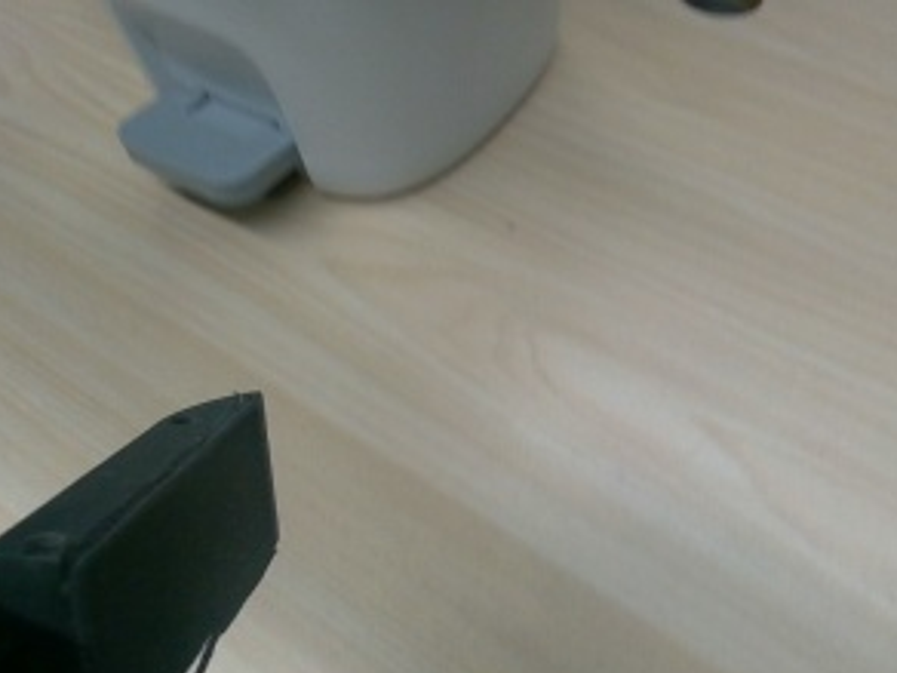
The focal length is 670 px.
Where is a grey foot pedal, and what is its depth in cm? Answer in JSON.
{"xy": [216, 145], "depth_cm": 26.5}
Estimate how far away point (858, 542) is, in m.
0.216
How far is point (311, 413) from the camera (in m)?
0.236
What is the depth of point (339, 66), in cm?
23.1
